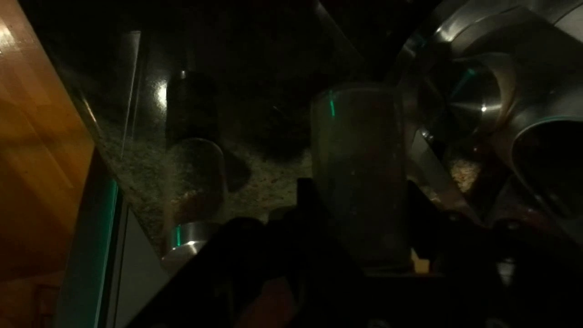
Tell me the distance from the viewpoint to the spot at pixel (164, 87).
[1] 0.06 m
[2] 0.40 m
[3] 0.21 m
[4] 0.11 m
3
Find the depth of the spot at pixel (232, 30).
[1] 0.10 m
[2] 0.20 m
2
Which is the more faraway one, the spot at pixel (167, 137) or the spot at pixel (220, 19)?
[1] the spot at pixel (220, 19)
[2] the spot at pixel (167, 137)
2
